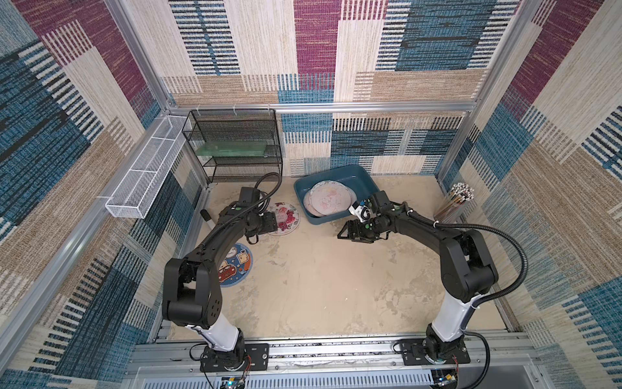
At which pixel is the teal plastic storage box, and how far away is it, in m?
(365, 187), 1.172 m
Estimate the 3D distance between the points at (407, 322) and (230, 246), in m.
0.629
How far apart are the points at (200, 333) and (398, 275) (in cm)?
68.8
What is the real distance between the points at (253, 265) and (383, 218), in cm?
53.2
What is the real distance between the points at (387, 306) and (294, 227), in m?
0.469
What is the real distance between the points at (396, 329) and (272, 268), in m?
0.479
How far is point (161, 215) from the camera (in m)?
0.920
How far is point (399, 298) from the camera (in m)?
0.863
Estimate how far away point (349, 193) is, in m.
1.131
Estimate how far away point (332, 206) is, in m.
1.077
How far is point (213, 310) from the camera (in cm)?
47.6
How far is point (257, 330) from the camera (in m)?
0.805
